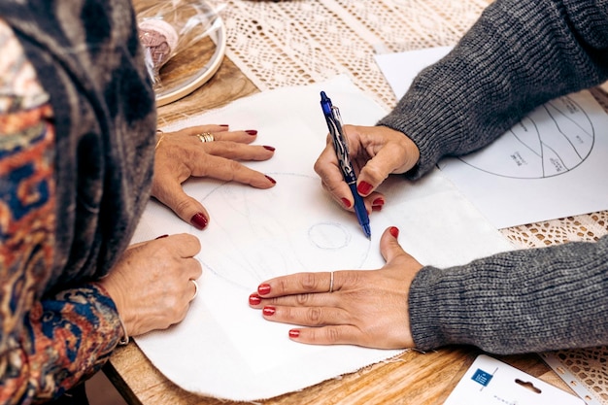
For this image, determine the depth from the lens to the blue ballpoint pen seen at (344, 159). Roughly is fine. It's about 86 centimetres away.
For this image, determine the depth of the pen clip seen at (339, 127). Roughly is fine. It's about 85 centimetres away.
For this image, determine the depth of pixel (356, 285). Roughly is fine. It's about 80 centimetres away.
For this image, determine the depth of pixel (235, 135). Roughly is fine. It's about 91 centimetres away.
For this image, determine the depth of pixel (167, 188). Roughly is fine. It's about 84 centimetres away.
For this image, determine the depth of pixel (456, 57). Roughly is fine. It's about 93 centimetres away.
